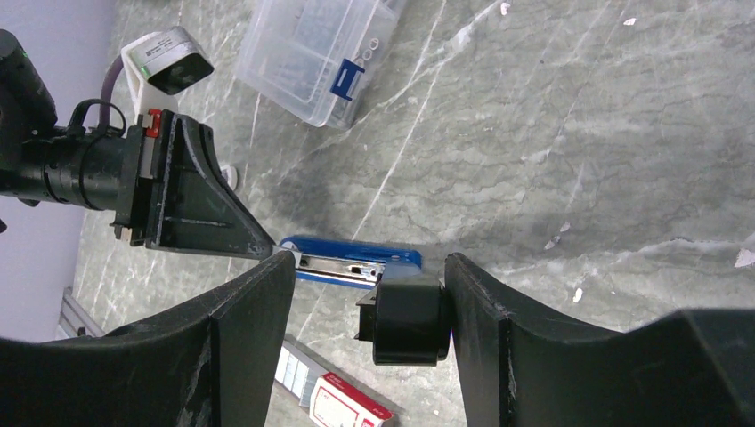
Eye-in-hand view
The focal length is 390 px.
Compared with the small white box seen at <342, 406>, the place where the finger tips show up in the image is higher.
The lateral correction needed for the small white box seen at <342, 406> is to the left.
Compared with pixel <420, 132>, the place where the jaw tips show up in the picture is lower.
